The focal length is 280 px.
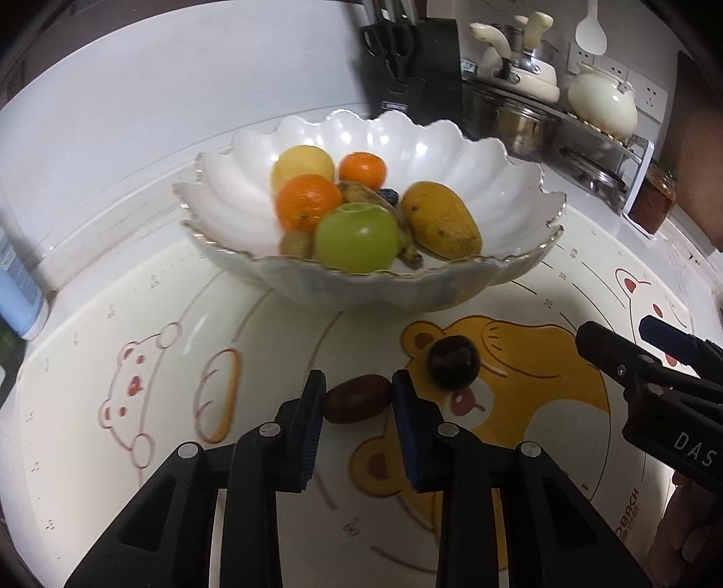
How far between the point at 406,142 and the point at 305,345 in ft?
0.819

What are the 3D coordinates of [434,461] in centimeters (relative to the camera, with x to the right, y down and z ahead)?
(2.2, 4.4, 6.8)

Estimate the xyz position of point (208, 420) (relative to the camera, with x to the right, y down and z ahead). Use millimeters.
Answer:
(-78, 59, 121)

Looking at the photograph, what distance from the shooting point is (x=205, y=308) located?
6.61 inches

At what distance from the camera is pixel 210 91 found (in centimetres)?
21.3

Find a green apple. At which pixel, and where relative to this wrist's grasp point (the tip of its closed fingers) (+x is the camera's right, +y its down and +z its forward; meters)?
(357, 242), offset (0.000, -0.068, 0.011)

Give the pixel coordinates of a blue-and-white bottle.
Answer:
[18,290]

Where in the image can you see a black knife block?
[416,68]

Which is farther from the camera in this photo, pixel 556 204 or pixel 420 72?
pixel 420 72

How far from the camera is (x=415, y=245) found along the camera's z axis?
0.192 m

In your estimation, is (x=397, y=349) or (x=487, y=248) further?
(x=487, y=248)

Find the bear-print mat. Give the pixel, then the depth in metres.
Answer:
(136, 317), 0.162 metres

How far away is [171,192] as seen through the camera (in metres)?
0.249

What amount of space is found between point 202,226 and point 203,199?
1.92 inches

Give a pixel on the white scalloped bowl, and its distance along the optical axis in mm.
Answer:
(407, 290), 105 mm

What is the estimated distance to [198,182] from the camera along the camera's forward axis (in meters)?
0.164

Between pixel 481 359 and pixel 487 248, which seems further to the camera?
pixel 487 248

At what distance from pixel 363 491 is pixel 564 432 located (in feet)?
0.381

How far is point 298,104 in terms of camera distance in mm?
304

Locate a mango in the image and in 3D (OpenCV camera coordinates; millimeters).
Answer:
[441,220], at (54, -57, 171)

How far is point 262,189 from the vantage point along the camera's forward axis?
0.763 ft

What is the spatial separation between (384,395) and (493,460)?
56 mm

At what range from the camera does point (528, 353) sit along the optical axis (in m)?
0.149
